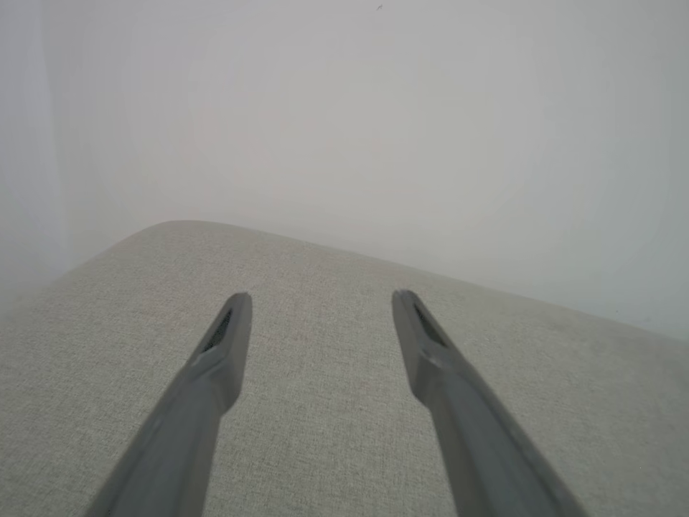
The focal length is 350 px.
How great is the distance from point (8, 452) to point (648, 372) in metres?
0.542

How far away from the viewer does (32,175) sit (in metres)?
0.608

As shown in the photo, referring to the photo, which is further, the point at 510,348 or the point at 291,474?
the point at 510,348

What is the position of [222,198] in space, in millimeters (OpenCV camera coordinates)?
(-231, -116, 656)

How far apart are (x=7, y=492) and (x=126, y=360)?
10.2 centimetres

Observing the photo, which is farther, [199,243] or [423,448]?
[199,243]

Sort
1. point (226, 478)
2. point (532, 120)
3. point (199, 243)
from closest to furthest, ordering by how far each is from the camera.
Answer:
point (226, 478) → point (199, 243) → point (532, 120)

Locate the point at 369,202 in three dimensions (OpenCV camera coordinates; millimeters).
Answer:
(45, -106, 651)

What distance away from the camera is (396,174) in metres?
0.626

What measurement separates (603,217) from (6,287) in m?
1.205

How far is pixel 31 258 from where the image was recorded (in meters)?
0.684

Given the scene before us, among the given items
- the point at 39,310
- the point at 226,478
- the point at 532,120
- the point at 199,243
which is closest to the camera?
the point at 226,478

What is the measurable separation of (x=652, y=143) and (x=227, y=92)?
2.354ft

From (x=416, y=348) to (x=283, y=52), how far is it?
58.7 cm

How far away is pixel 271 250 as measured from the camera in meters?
0.464

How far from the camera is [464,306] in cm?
41.9

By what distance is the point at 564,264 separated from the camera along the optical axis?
0.697 meters

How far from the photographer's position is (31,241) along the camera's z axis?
666 millimetres

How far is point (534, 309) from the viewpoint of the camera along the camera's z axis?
0.448m

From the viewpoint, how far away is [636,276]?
70.4 cm

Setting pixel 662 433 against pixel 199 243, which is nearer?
pixel 662 433

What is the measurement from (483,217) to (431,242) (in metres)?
0.102

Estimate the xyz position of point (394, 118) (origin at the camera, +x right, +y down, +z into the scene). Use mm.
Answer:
(82, -234, 583)
